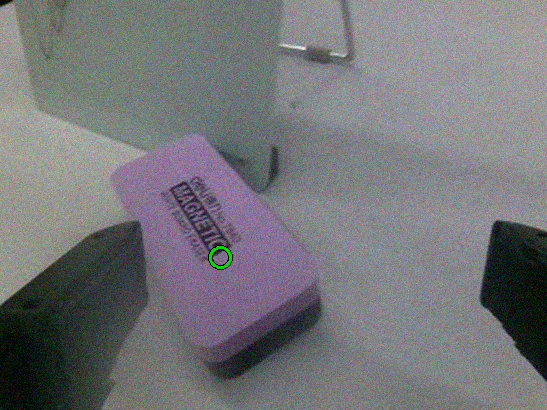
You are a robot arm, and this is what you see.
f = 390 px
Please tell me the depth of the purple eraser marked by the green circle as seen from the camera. around 14.2 cm
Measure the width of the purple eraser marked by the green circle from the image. around 4.9 cm
